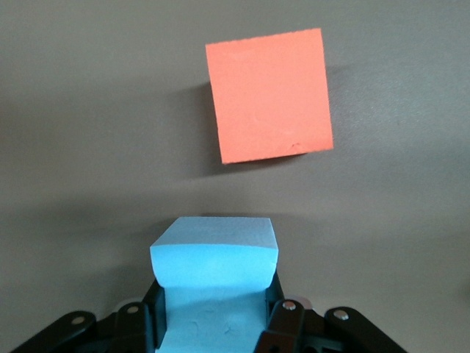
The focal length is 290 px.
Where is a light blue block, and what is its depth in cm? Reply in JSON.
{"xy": [214, 262], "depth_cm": 13.3}
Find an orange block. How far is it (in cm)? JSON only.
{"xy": [268, 80], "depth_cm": 14.5}
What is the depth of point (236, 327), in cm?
13.6
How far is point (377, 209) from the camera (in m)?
0.207
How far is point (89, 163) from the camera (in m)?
0.210
